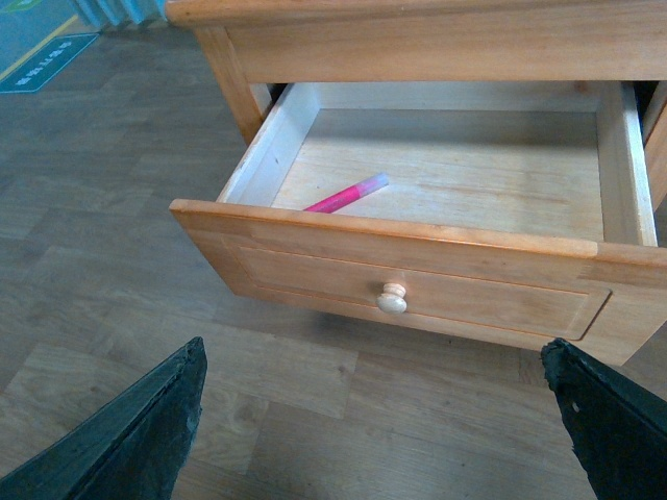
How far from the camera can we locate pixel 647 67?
30.6 cm

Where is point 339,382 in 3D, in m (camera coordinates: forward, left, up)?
(0.645, -0.008, -0.198)

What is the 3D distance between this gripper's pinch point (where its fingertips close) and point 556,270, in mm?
210

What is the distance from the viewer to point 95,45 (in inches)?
63.33

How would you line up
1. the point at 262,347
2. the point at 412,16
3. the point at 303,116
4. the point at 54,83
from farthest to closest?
the point at 54,83 → the point at 262,347 → the point at 303,116 → the point at 412,16

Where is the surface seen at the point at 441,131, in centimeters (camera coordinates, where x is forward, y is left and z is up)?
(48.8, -12.7, 14.6)

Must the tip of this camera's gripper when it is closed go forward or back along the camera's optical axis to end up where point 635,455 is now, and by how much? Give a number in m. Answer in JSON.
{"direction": "back", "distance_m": 0.027}

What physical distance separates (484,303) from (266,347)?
1.536 ft

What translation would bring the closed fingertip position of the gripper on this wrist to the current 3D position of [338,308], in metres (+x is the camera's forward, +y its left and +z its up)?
(0.304, 0.004, -0.030)

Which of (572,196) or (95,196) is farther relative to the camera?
(95,196)

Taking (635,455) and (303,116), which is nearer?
(635,455)

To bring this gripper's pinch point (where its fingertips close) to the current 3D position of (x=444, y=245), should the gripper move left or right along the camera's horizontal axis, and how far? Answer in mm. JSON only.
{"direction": "right", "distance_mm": 65}

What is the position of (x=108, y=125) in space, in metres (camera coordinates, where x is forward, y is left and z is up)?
(1.235, 0.676, 0.390)

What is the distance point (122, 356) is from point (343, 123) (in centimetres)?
58.5

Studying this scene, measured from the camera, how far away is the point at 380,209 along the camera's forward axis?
1.445ft

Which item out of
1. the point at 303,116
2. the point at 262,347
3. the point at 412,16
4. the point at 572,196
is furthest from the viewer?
the point at 262,347

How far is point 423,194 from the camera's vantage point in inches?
17.34

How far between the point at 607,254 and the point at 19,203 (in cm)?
132.2

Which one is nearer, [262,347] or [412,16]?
[412,16]

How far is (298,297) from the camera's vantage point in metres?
0.410

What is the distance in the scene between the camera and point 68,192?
1.084 metres

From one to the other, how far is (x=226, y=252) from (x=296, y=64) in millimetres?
192

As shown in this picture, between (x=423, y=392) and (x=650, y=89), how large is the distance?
0.453m

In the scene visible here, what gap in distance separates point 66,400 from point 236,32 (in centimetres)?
69.8

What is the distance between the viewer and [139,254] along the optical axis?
2.960 feet

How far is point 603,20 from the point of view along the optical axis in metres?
0.289

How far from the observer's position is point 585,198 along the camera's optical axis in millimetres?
396
